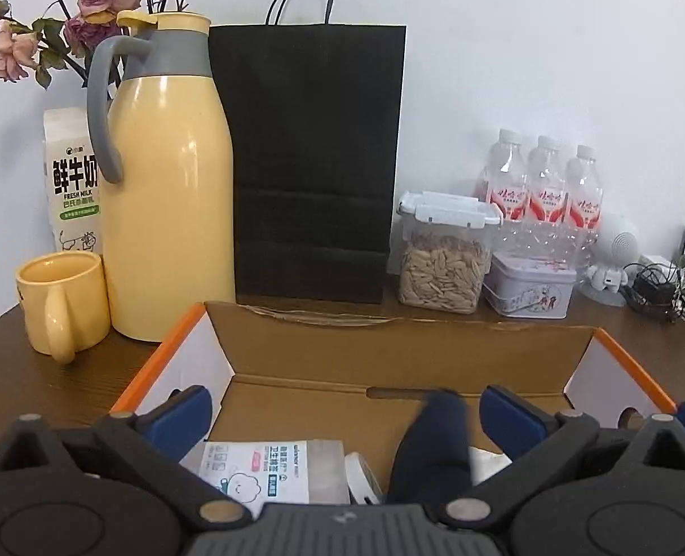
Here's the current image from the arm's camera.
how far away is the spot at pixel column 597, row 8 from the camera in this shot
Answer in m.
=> Approximately 0.462 m.
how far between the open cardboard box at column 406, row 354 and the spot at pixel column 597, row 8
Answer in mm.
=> It's about 605 mm.
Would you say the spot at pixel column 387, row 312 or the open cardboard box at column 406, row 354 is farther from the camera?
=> Probably the spot at pixel column 387, row 312.
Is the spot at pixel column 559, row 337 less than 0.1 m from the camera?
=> No.
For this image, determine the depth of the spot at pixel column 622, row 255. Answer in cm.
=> About 53.7 cm from the camera.
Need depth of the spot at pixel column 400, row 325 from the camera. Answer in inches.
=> I'd say 12.4 in.
